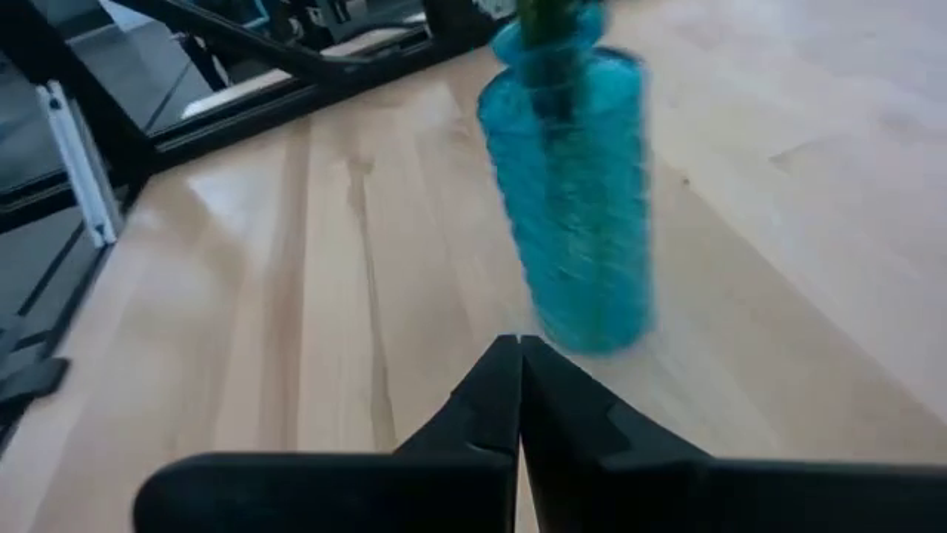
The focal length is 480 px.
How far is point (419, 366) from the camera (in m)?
0.230
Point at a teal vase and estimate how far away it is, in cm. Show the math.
Location: (576, 193)
Opposite edges: (498, 179), (646, 174)
Span in the image = sqrt((646 - 498)^2 + (179 - 174)^2) = 148 px
Physical span: about 5.0 cm
Distance from the camera = focal length * physical span / span in the image = 480 * 5.0 / 148 = 16.2 cm
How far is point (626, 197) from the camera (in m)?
0.158
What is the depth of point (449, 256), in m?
0.279
